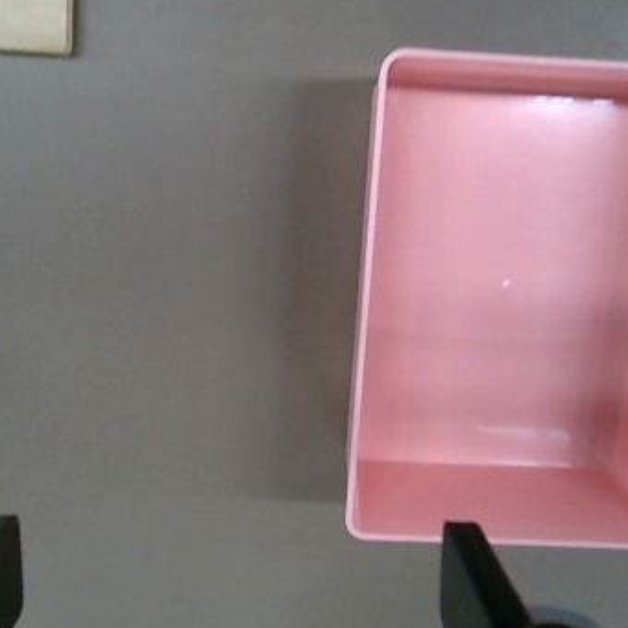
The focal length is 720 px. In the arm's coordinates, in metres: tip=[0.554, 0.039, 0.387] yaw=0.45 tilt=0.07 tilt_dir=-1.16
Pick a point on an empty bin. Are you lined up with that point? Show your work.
Empty bin: pixel (364, 290)
Spot straight below the gripper: (267, 261)
Error right in the image ≈ 0.063 m
Error up in the image ≈ -0.003 m
Image right, in the arm's axes = (cos(yaw), sin(yaw)) = (cos(0.45), sin(0.45)) = (0.900, 0.435)
Image up, in the arm's axes = (-sin(yaw), cos(yaw)) = (-0.435, 0.900)
Move = error right × image right + error up × image up = 0.063 × (0.900, 0.435) + (-0.003) × (-0.435, 0.900) = (0.058, 0.025) m
New position = tip + move = (0.554, 0.039) + (0.058, 0.025) = (0.612, 0.064) m
Length of the move = √(0.058² + 0.025²) = 0.063 m
Lined up (within 0.02 m)? 0.063 ≥ 0.02, so no
